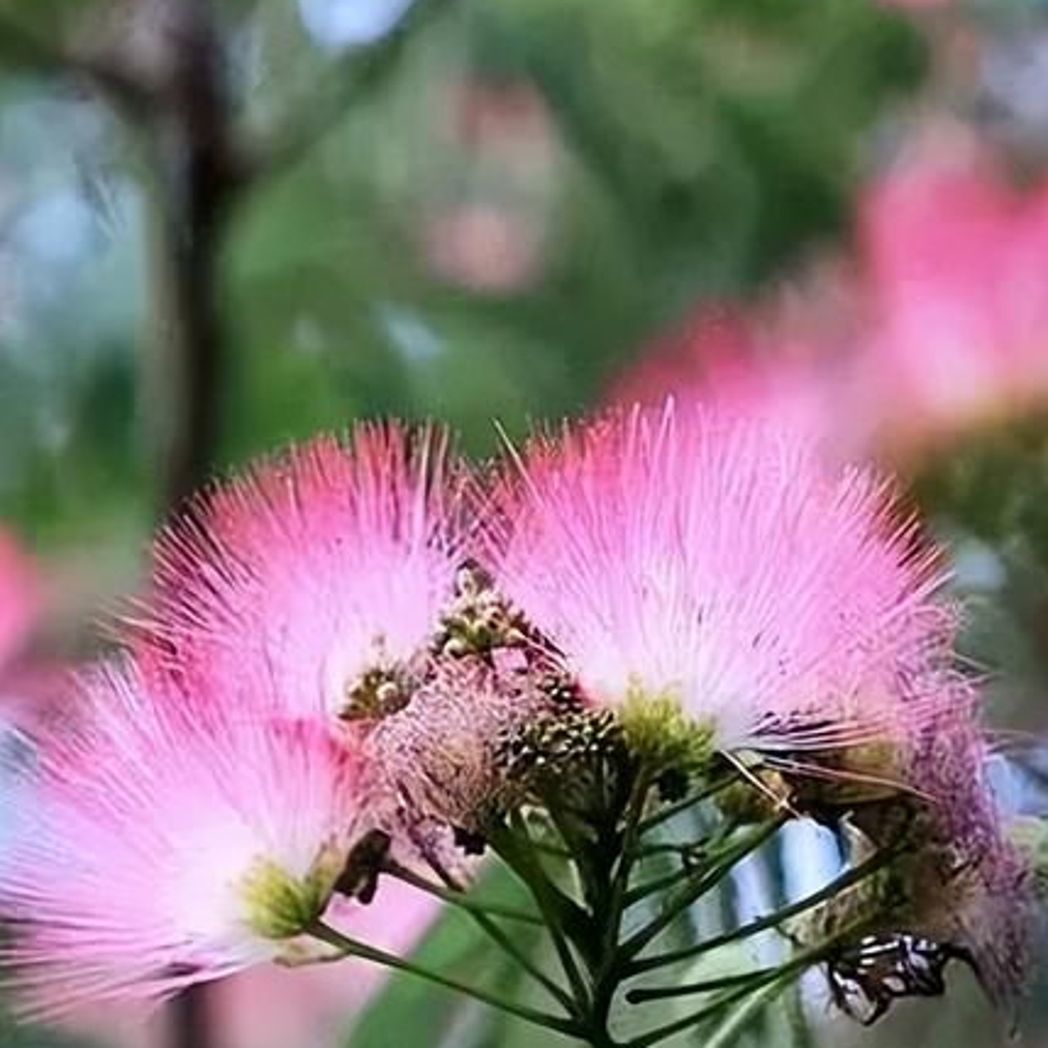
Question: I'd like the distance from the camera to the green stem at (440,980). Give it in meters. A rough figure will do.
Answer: It's roughly 0.47m from the lens.

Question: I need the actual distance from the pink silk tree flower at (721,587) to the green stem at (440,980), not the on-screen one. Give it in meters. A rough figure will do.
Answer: It's about 0.05m.

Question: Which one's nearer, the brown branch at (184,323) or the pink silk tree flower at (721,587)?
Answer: The nearer one is the pink silk tree flower.

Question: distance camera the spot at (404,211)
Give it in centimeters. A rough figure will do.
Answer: It's 85cm away.

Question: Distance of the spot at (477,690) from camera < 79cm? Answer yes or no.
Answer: Yes

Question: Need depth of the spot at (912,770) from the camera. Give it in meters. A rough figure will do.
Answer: Maybe 0.46m.

